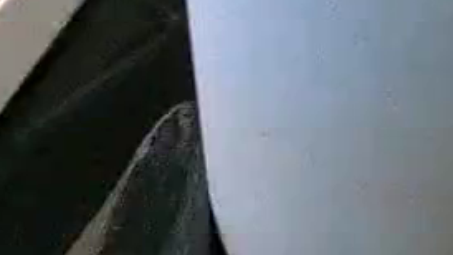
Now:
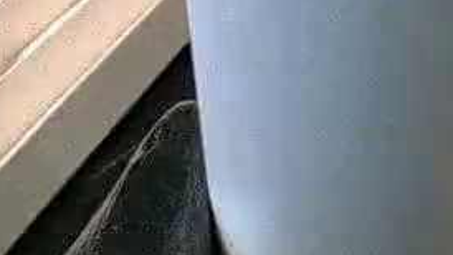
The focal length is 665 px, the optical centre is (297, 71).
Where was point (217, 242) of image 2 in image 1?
on the gripper
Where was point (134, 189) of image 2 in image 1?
on the gripper
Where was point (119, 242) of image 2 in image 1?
on the gripper
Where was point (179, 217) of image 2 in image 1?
on the gripper
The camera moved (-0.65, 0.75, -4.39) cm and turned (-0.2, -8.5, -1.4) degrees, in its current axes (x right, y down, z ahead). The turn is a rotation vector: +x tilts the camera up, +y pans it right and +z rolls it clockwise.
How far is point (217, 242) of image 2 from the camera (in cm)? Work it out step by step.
Match in image 1: it moves with the camera, so can't triangulate
Depth by eye ≈ 7.6 cm
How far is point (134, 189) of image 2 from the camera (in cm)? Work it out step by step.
Match in image 1: it moves with the camera, so can't triangulate
Depth by eye ≈ 7.1 cm
